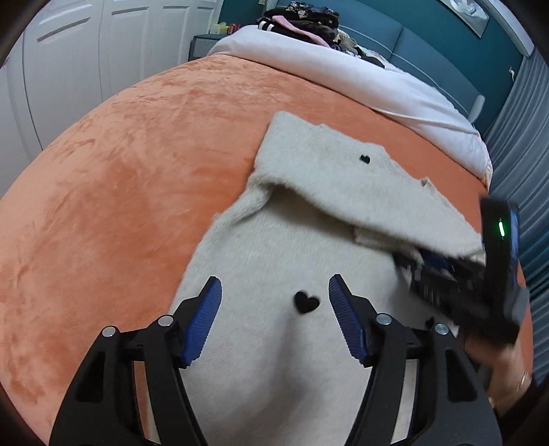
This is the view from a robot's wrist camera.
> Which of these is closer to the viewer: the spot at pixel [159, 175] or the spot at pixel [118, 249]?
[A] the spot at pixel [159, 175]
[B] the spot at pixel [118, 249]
[B]
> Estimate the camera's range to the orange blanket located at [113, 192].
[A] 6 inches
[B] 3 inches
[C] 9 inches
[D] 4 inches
[A]
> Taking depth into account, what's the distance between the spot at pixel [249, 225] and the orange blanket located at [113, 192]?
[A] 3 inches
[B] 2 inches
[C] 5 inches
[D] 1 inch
[C]
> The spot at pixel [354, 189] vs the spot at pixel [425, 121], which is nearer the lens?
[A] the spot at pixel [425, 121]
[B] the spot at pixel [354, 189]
[B]
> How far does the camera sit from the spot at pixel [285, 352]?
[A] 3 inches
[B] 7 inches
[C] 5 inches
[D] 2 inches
[C]
